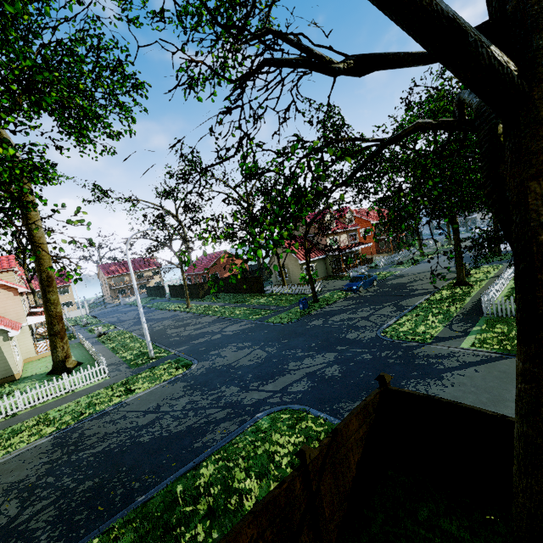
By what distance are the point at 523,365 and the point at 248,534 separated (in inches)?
167

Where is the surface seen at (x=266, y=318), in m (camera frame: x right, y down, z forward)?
(-0.40, 4.06, 23.41)

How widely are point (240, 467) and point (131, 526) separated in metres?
2.83

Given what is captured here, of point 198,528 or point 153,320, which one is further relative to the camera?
point 153,320

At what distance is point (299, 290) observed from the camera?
32.5 metres

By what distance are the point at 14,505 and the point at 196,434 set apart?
5.25 m

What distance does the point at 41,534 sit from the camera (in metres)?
6.85

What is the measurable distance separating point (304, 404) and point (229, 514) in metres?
4.57

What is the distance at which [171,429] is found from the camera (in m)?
10.1

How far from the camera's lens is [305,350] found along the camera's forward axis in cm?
1499

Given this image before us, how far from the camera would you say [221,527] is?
6.07 metres

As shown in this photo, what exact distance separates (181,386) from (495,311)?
1675 cm

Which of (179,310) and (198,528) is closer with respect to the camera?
(198,528)

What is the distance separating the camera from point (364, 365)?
478 inches

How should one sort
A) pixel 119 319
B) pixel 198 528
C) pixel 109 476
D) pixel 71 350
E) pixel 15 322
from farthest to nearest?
pixel 119 319 → pixel 71 350 → pixel 15 322 → pixel 109 476 → pixel 198 528

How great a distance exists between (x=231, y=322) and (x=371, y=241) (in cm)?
3459

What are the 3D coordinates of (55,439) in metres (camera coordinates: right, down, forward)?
(-8.76, 6.83, 11.02)

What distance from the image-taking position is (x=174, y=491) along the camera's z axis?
7344 mm

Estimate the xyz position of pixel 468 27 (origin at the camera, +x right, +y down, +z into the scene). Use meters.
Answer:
(1.89, -2.33, 2.60)

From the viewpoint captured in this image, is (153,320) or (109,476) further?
(153,320)

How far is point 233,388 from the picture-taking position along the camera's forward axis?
12383mm

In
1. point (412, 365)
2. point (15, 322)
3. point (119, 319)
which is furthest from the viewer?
point (119, 319)

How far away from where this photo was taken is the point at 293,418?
9.34 m
